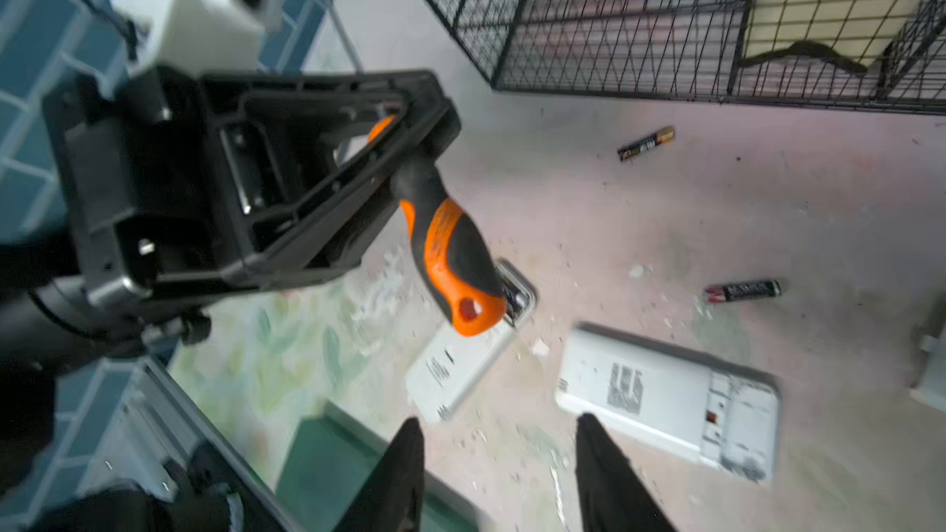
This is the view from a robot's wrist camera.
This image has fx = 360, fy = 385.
Operator: Would the cage have to move rightward in the picture to reach its centre?
[1] yes
[2] no
Robot: 2
Operator: If the cage were pushed sideways toward the image's middle, would it go right or left?
[1] left
[2] right
Robot: 1
